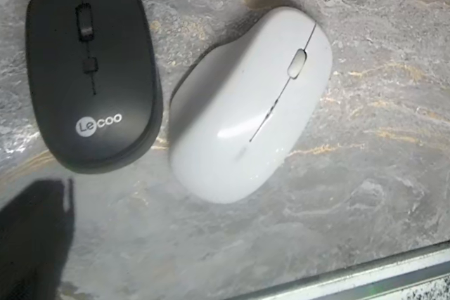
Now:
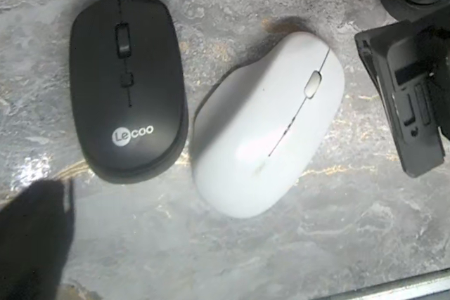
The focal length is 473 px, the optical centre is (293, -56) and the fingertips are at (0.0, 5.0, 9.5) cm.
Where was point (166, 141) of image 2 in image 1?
[137, 128]
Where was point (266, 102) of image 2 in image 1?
[247, 84]
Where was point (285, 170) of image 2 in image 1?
[269, 153]
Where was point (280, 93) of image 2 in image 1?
[263, 74]
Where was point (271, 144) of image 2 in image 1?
[253, 127]
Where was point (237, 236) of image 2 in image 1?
[219, 220]
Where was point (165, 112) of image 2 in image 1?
[135, 98]
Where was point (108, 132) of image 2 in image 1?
[72, 122]
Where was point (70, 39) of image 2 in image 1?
[27, 22]
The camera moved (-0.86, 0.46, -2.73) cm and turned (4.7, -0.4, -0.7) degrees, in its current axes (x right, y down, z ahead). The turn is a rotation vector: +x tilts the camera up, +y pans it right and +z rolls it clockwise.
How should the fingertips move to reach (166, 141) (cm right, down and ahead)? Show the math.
Match in image 1: (137, 128)
Lens distortion: small
Corrected for the turn = (137, 128) rotated by (-4.7, 0.4, 0.7) degrees = (133, 172)
Parallax in x = 133 - 166 = -33 px
Pixels from centre = 133 - 293 = -160 px
Depth = (focal length * move right - pixels from centre * move ahead) / parallax = (473 * (-0.86) - (-160) * (-2.73)) / (-33) = (-406.78 - 436.8) / (-33) = -843.58 / (-33) = 25.6 cm
Right of the camera: about -6.9 cm
Down from the camera: about 10.0 cm
Offset = (right, down, depth) - fingertips = (-6.9, 10.0, 25.6) - (0.0, 5.0, 9.5) = (-6.9, 5.0, 16.1) cm
Between the fingers? no
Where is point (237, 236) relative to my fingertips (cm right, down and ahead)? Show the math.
Match in image 1: (219, 220)
Lens distortion: small
Corrected for the turn = (219, 220) rotated by (-4.7, 0.4, 0.7) degrees = (215, 273)
Parallax in y = 273 - 236 = 37 px
Pixels from centre = 273 - (-56) = 329 px
Depth = (focal length * move down - pixels from centre * move ahead) / parallax = (473 * 0.46 - 329 * (-2.73)) / 37 = (217.58 - (-898.17)) / 37 = 1115.75 / 37 = 30.2 cm
Right of the camera: about -3.6 cm
Down from the camera: about 17.5 cm
Offset = (right, down, depth) - fingertips = (-3.6, 17.5, 30.2) - (0.0, 5.0, 9.5) = (-3.6, 12.5, 20.7) cm
Between the fingers? no
